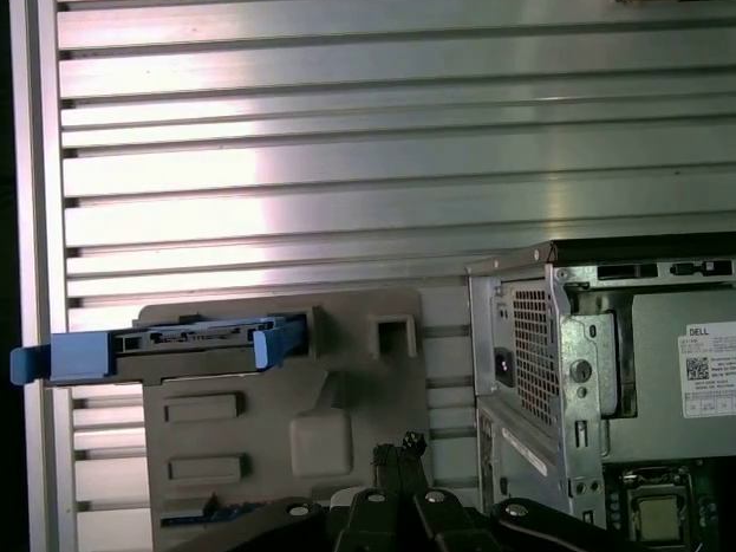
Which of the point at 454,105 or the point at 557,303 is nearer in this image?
the point at 557,303

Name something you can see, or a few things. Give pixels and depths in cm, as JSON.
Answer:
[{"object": "disk", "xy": [169, 349], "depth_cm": 21.2}]

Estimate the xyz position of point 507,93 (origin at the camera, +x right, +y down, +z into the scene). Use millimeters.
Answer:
(112, -146, 374)

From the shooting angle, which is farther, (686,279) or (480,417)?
(480,417)

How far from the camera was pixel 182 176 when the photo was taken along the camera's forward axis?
0.370m

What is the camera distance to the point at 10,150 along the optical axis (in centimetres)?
118.5

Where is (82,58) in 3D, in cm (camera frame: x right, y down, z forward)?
(-23.1, -17.5, 37.6)

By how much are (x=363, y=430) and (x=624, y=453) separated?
19.5cm

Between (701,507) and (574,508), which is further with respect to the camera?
(701,507)

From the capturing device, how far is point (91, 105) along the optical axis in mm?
373

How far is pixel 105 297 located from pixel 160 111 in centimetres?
15.4

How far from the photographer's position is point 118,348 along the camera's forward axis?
21.2 centimetres

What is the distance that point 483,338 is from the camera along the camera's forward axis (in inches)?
13.97

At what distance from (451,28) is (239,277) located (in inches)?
10.28

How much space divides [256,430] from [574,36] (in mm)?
401

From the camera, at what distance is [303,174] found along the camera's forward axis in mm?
371

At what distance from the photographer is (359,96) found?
37.3cm

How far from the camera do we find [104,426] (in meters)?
0.362
